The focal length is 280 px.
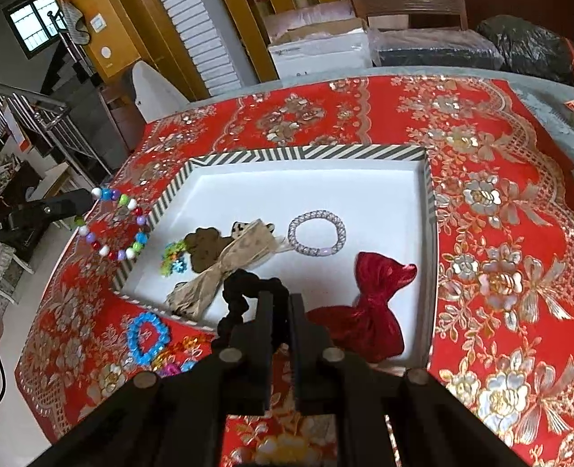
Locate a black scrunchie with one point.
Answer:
(242, 296)

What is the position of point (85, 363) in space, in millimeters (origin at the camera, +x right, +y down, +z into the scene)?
(-258, 169, 254)

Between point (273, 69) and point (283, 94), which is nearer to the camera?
point (283, 94)

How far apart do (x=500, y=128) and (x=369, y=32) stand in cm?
39.0

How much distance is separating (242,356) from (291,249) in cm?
19.6

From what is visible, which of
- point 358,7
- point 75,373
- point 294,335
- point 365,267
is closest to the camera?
point 294,335

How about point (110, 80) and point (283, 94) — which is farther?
point (110, 80)

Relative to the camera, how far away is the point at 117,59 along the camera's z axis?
918 millimetres

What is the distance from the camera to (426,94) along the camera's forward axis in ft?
1.257

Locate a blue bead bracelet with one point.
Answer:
(146, 335)

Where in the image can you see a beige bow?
(224,269)

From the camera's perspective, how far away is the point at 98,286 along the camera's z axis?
334 mm

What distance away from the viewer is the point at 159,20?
2.684 feet

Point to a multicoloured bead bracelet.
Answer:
(119, 226)

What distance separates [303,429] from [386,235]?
0.185 m

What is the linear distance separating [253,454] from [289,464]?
0.030m

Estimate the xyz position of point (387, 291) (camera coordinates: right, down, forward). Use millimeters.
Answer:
(77, 44, 196)

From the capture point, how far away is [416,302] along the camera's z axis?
0.666 ft

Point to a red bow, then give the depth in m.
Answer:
(370, 305), 0.194 m

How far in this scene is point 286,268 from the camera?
0.854 feet

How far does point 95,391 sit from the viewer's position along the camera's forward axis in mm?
226

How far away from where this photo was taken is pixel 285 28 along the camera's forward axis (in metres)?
0.790

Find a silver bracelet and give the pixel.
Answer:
(317, 233)
